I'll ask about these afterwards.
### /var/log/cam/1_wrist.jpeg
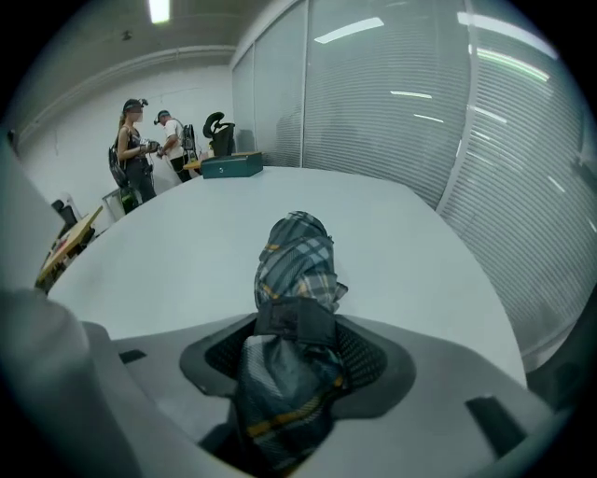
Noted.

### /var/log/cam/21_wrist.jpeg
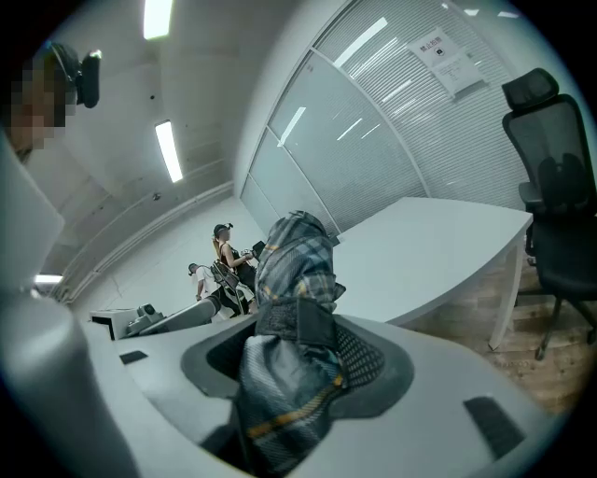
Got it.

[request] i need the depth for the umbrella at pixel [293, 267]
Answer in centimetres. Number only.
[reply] 9.6
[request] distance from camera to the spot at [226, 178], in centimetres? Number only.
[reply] 322.4
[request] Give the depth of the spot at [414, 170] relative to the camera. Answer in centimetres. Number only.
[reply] 85.2
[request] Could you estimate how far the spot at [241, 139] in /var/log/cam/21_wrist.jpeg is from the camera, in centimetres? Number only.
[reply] 200.7
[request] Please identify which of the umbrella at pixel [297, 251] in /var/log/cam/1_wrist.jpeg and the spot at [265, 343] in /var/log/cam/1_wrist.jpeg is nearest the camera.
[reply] spot at [265, 343] in /var/log/cam/1_wrist.jpeg
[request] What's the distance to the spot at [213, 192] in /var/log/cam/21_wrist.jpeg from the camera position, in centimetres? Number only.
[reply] 275.9
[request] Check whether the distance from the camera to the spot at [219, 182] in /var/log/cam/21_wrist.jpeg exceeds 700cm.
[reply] No.
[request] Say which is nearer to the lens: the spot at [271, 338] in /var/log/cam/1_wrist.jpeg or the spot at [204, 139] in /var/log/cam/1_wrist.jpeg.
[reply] spot at [271, 338] in /var/log/cam/1_wrist.jpeg
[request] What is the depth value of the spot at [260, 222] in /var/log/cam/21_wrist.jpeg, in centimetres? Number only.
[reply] 328.2
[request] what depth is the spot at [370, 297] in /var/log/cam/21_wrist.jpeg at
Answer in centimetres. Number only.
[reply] 39.7
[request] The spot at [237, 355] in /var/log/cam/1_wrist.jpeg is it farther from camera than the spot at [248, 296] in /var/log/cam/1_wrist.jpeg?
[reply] No.
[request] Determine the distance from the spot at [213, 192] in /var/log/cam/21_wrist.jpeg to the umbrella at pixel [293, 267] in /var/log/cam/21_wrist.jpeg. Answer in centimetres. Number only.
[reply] 345.0
